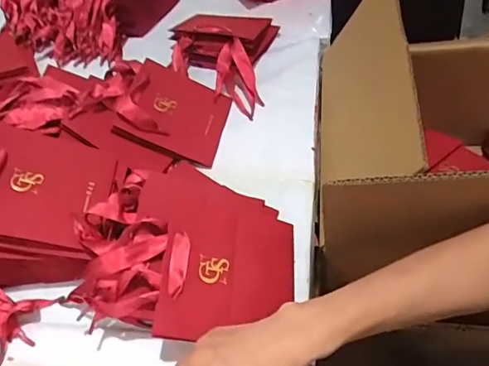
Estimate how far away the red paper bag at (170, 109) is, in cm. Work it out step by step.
Opposite edges: (113, 117), (213, 163)
Real size ≈ 15.3 cm
Size in pixels = √((213 − 113)² + (163 − 117)²) = 110 px
Focal length ≈ 480 px
Depth = focal length × real size / size in pixels = 480 × 15.3 / 110 = 66.8 cm
